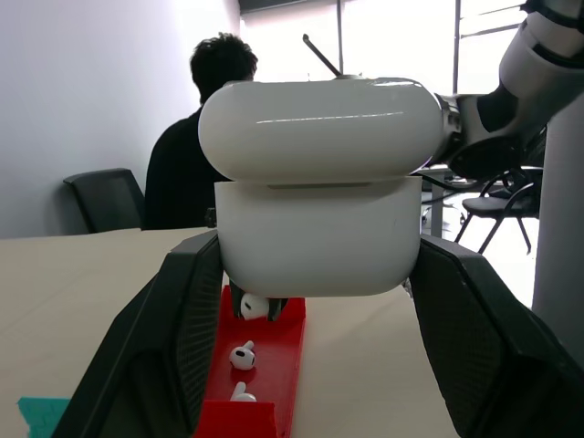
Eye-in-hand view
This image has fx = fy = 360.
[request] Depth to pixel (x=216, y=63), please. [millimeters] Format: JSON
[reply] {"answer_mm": 957}
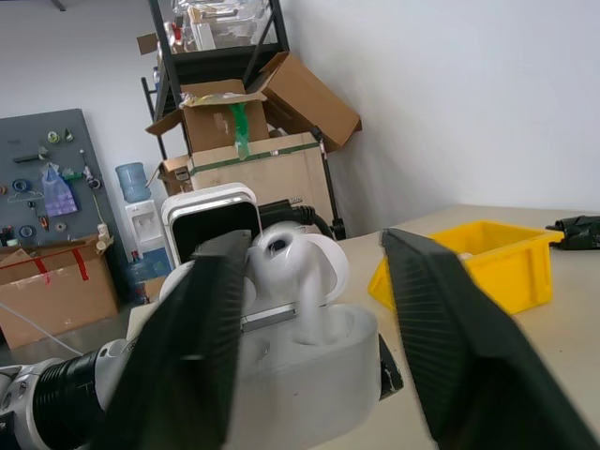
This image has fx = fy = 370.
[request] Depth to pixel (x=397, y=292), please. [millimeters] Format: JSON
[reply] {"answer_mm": 93}
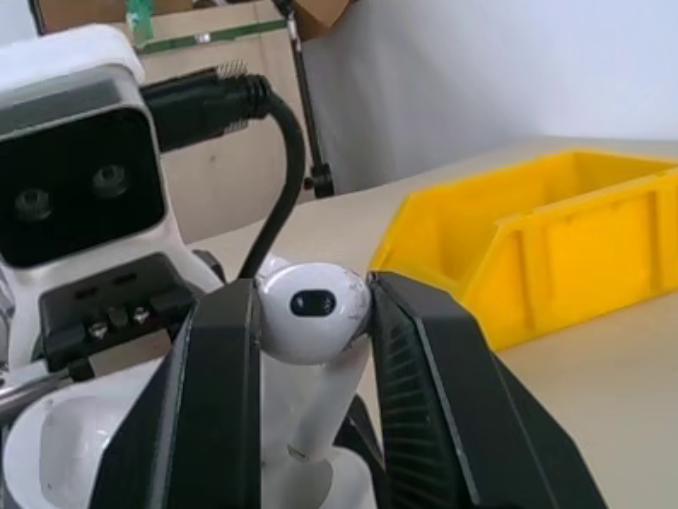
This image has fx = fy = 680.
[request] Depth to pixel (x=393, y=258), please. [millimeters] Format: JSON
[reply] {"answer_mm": 469}
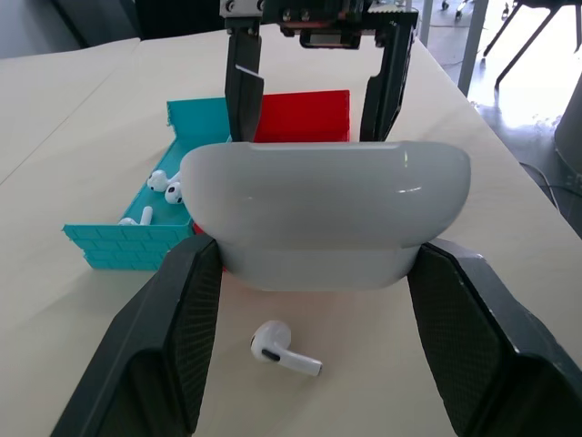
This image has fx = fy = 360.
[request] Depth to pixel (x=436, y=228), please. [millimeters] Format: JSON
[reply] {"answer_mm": 77}
